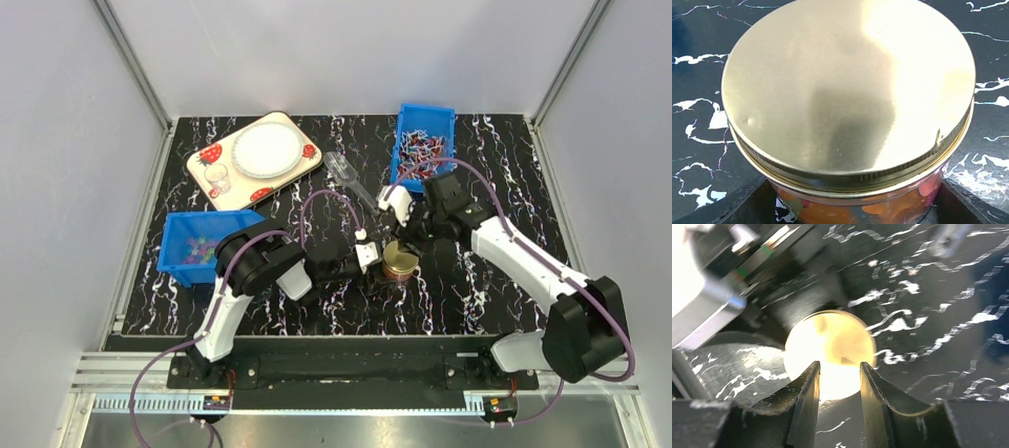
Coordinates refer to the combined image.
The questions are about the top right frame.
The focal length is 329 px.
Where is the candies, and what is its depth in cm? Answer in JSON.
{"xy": [855, 212], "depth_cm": 10.6}
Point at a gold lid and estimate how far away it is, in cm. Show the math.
Position in the image: (847, 82)
Edge pixels: (722, 99), (975, 80)
Apparent size = √((975 − 722)² + (99 − 80)²) = 254 px
Physical size ≈ 7.7 cm
Distance = focal length × physical size / apparent size = 329 × 7.7 / 254 = 10.0 cm
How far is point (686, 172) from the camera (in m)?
0.17
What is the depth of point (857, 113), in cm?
9.5
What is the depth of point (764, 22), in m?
0.12
